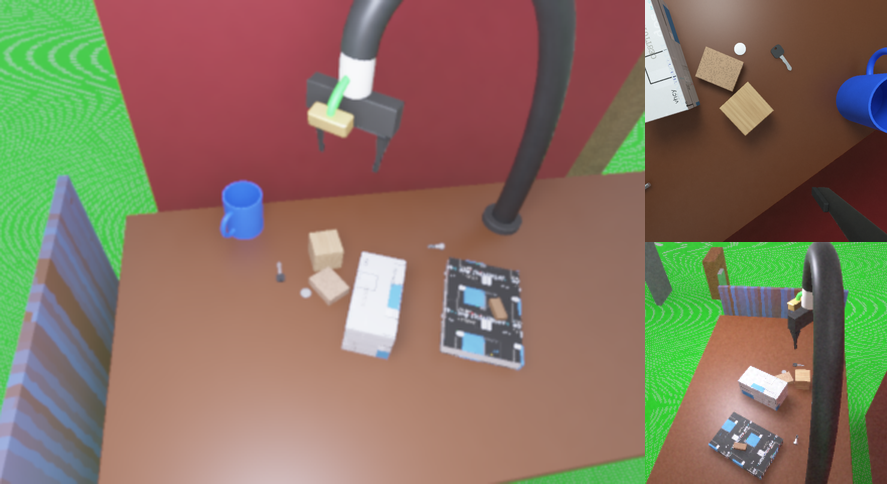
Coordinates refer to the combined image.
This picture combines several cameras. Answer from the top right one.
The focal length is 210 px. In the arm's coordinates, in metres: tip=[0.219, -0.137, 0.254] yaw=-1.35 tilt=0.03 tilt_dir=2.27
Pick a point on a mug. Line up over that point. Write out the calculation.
Mug: pixel (883, 98)
Spot straight below the gripper: (735, 121)
Error right in the image ~ 0.255 m
Error up in the image ~ 0.030 m
Image right, in the arm's axes = (cos(yaw), sin(yaw)) = (cos(-1.35), sin(-1.35)) = (0.219, -0.976)
Image up, in the arm's axes = (-sin(yaw), cos(yaw)) = (0.976, 0.219)
Move = error right * image right + error up * image up = 0.255 * (0.219, -0.976) + 0.030 * (0.976, 0.219) = (0.085, -0.242) m
New position = tip + move = (0.219, -0.137) + (0.085, -0.242) = (0.304, -0.379) m
Distance to move = sqrt(0.085**2 + (-0.242)**2) = 0.256 m
Lined up to begin with (within 0.02 m)? 0.256 >= 0.02, so no
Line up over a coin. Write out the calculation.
Coin: pixel (740, 49)
Spot straight below the gripper: (735, 121)
Error right in the image ~ 0.006 m
Error up in the image ~ 0.115 m
Image right, in the arm's axes = (cos(yaw), sin(yaw)) = (cos(-1.35), sin(-1.35)) = (0.219, -0.976)
Image up, in the arm's axes = (-sin(yaw), cos(yaw)) = (0.976, 0.219)
Move = error right * image right + error up * image up = 0.006 * (0.219, -0.976) + 0.115 * (0.976, 0.219) = (0.114, 0.019) m
New position = tip + move = (0.219, -0.137) + (0.114, 0.019) = (0.333, -0.118) m
Distance to move = sqrt(0.114**2 + 0.019**2) = 0.116 m
Lined up to begin with (within 0.02 m)? 0.116 >= 0.02, so no
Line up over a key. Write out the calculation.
Key: pixel (779, 54)
Spot straight below the gripper: (735, 121)
Error right in the image ~ 0.075 m
Error up in the image ~ 0.105 m
Image right, in the arm's axes = (cos(yaw), sin(yaw)) = (cos(-1.35), sin(-1.35)) = (0.219, -0.976)
Image up, in the arm's axes = (-sin(yaw), cos(yaw)) = (0.976, 0.219)
Move = error right * image right + error up * image up = 0.075 * (0.219, -0.976) + 0.105 * (0.976, 0.219) = (0.119, -0.050) m
New position = tip + move = (0.219, -0.137) + (0.119, -0.050) = (0.338, -0.187) m
Distance to move = sqrt(0.119**2 + (-0.050)**2) = 0.129 m
Lined up to begin with (within 0.02 m)? 0.129 >= 0.02, so no
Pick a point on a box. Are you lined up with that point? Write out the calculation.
Box: pixel (719, 69)
Spot straight below the gripper: (735, 121)
Error right in the image ~ -0.028 m
Error up in the image ~ 0.081 m
Image right, in the arm's axes = (cos(yaw), sin(yaw)) = (cos(-1.35), sin(-1.35)) = (0.219, -0.976)
Image up, in the arm's axes = (-sin(yaw), cos(yaw)) = (0.976, 0.219)
Move = error right * image right + error up * image up = -0.028 * (0.219, -0.976) + 0.081 * (0.976, 0.219) = (0.073, 0.045) m
New position = tip + move = (0.219, -0.137) + (0.073, 0.045) = (0.292, -0.092) m
Distance to move = sqrt(0.073**2 + 0.045**2) = 0.086 m
Lined up (within 0.02 m)? 0.086 >= 0.02, so no
